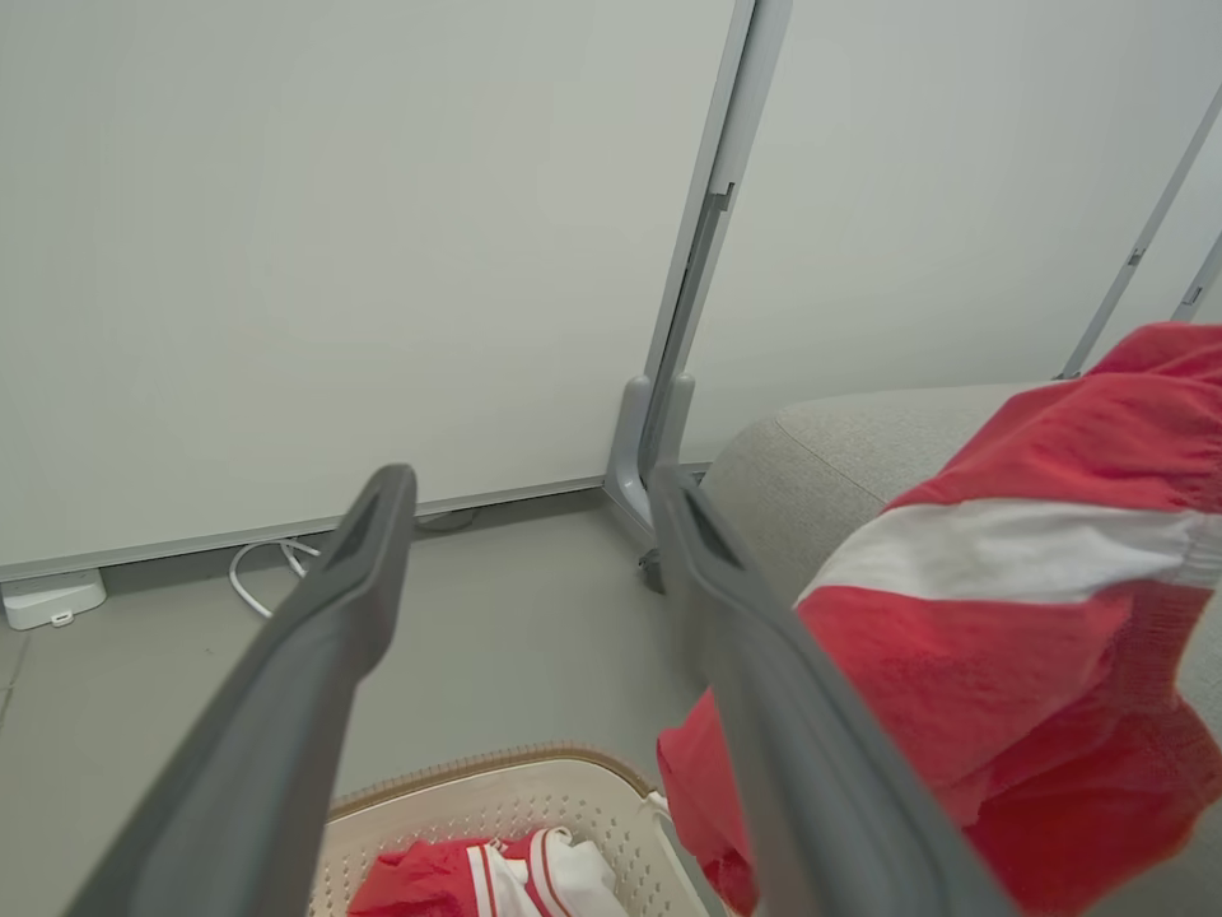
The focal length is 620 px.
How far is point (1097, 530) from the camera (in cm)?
14.9
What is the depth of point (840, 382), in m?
1.064
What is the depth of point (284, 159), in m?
0.547
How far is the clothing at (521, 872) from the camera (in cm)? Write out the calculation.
Actual span ~ 17.2 cm
Opposite edges: (369, 872), (611, 872)
Apparent span = 611 - 369 = 242 px
Distance = focal length * actual span / apparent span = 620 * 17.2 / 242 = 44.1 cm
